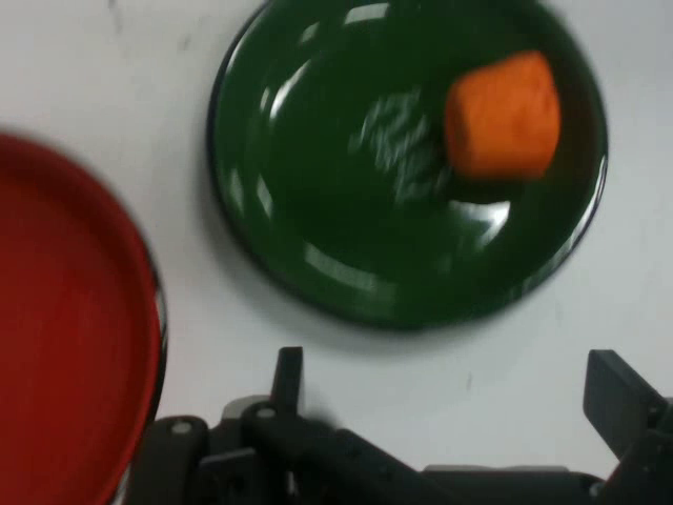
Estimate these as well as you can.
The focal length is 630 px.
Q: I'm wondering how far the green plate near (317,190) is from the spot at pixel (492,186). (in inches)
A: Around 4.1 in
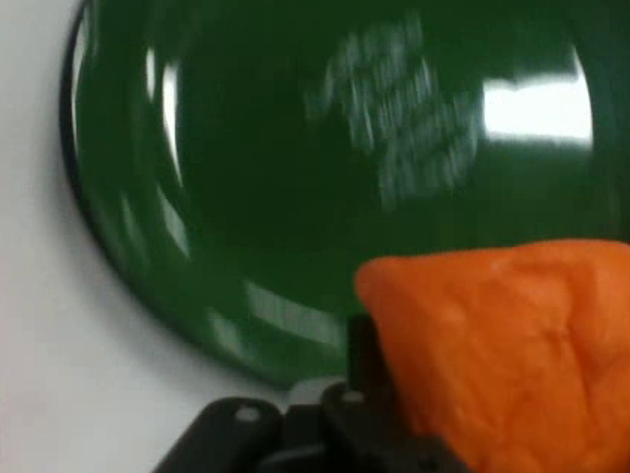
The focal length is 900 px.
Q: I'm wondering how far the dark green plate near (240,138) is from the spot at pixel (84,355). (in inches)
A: Around 3.7 in
